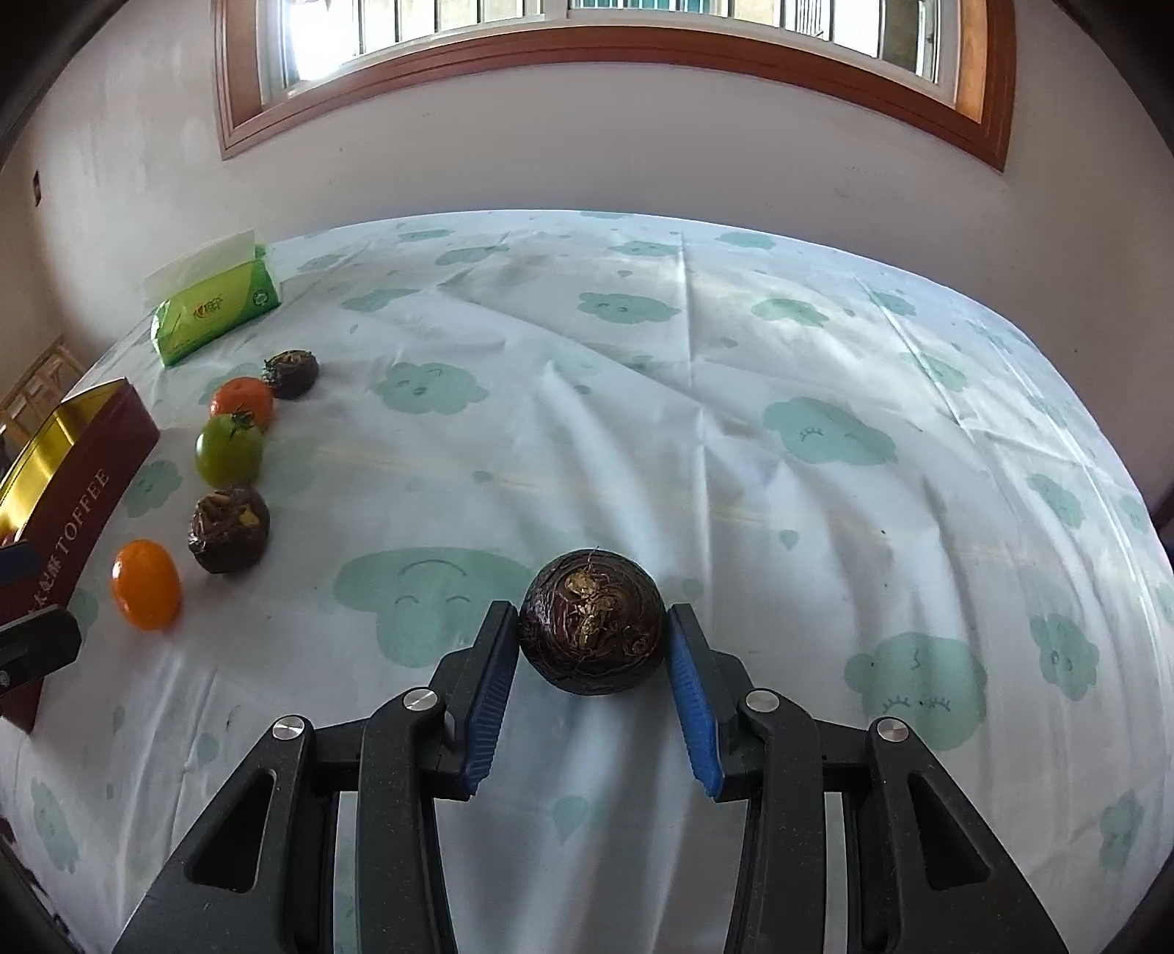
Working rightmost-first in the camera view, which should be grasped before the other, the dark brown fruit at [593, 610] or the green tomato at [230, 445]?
The dark brown fruit.

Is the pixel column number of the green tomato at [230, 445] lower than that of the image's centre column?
Yes.

